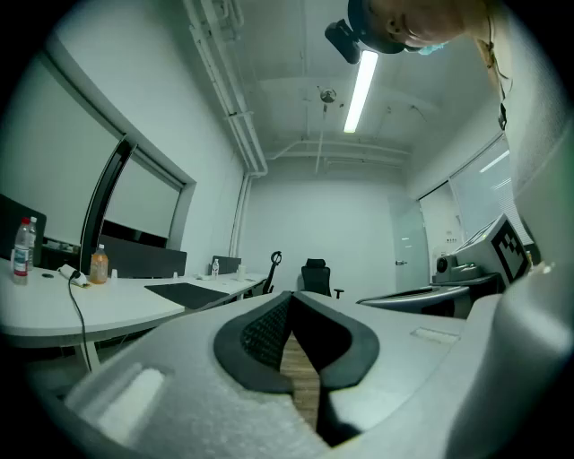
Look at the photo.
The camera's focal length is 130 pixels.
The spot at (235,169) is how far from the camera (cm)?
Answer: The camera is 220.0cm from the spot at (235,169).
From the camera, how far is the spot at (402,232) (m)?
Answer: Its depth is about 2.351m.
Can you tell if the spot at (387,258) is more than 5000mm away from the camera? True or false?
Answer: False.
